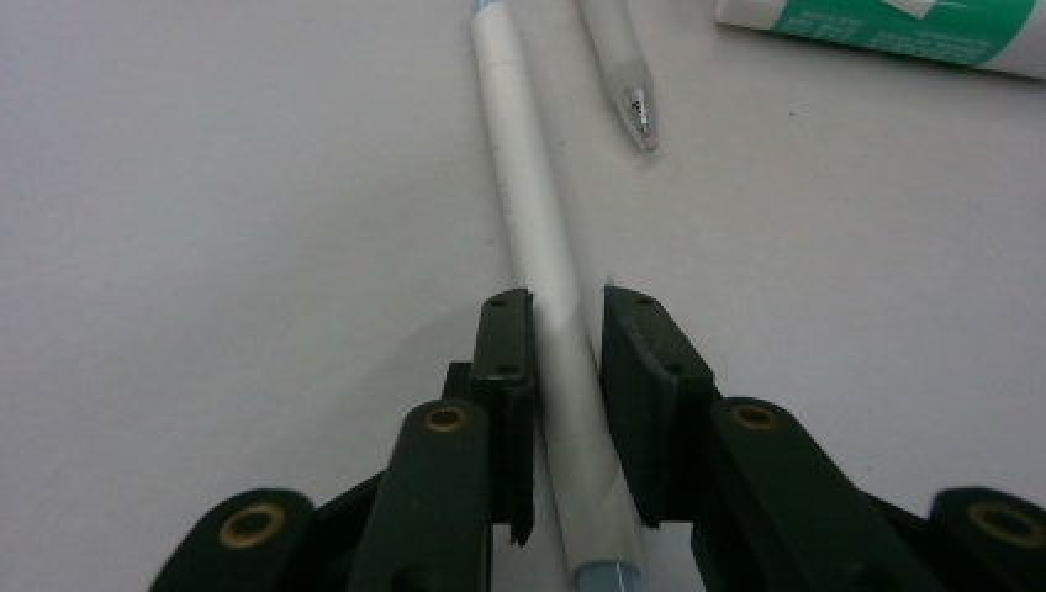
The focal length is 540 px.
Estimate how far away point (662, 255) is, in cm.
12.3
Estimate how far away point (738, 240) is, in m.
0.13
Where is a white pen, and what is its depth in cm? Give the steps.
Position in the image: (625, 70)
Edge pixels: (606, 78), (648, 64)
Apparent size = sqrt((648 - 606)^2 + (78 - 64)^2) = 44 px
Actual size ≈ 1.1 cm
Distance = focal length * actual size / apparent size = 540 * 1.1 / 44 = 13.5 cm
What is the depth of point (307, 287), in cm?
11.7
